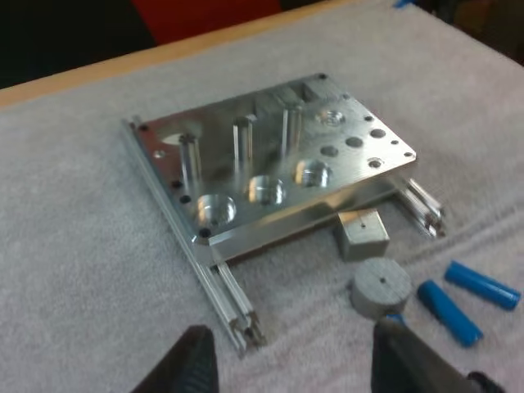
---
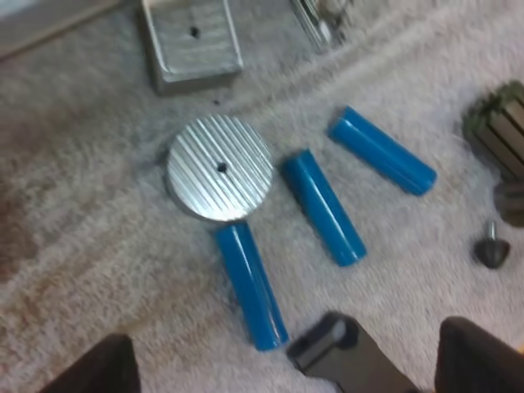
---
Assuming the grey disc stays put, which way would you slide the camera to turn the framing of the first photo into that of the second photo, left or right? right
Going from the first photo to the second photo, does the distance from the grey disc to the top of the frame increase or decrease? decrease
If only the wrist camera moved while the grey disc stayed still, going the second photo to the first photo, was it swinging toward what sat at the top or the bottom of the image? the top
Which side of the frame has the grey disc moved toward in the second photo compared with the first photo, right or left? left
